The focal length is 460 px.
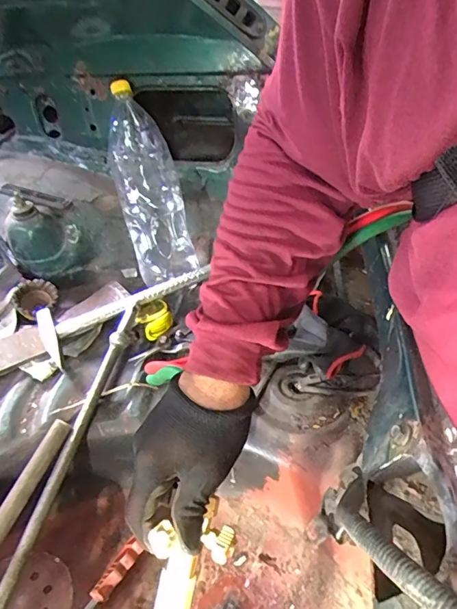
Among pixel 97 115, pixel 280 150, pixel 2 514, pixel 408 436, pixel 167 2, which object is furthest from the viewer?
pixel 167 2

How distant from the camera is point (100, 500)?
0.633 meters

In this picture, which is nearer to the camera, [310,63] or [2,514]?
[310,63]

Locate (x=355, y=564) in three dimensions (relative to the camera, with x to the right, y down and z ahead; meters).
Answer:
(0.148, 0.304, 0.535)

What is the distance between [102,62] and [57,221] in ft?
1.774

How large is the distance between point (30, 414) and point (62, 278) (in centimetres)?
25.1

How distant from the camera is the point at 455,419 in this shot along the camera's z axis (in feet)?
0.923

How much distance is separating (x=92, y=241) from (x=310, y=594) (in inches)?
24.05

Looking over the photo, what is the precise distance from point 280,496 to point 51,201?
56.1 centimetres

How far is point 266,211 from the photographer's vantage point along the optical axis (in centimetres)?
38.7

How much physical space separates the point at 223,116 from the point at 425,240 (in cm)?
67.5

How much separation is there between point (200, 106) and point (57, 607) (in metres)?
0.798

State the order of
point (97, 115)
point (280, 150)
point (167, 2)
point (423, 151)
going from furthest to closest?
point (167, 2), point (97, 115), point (280, 150), point (423, 151)

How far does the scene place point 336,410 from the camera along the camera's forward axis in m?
0.597

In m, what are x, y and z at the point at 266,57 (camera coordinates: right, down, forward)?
(0.056, -0.361, 0.670)

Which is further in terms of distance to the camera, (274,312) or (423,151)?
(274,312)

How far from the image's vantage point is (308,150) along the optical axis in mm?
367

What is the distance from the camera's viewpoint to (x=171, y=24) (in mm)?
1395

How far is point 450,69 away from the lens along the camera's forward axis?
0.197 m

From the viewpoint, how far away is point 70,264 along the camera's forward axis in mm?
768

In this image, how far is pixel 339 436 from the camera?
57.0cm

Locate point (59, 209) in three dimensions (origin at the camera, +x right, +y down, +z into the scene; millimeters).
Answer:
(-275, -155, 747)

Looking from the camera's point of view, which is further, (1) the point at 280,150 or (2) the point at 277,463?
(2) the point at 277,463
